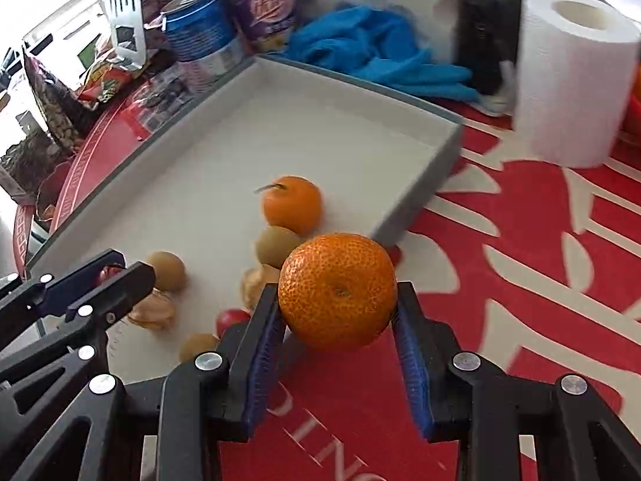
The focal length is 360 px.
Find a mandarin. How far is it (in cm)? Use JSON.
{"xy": [338, 290], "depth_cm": 10.1}
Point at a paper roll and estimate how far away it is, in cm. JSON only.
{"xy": [573, 80], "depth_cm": 16.9}
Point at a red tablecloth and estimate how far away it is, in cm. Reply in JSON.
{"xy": [570, 327], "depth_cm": 15.2}
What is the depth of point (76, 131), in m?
0.397
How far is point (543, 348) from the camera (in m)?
0.150
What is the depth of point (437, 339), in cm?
8.6
